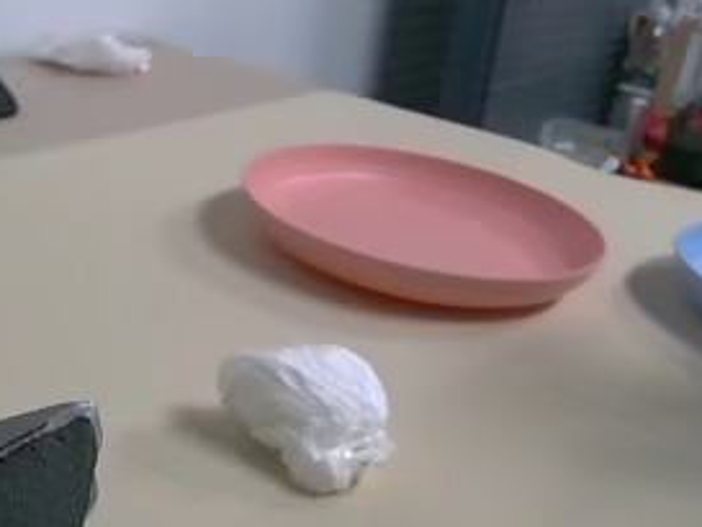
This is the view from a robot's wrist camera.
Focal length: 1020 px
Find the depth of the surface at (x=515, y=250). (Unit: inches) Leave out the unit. 21.7
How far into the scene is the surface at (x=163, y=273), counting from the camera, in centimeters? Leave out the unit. 45.2
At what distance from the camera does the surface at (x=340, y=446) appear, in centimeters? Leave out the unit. 31.2
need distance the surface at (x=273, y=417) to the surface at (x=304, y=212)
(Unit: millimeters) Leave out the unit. 235
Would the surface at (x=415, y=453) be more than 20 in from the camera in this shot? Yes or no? No.
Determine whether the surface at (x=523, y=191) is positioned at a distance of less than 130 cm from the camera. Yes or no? Yes.
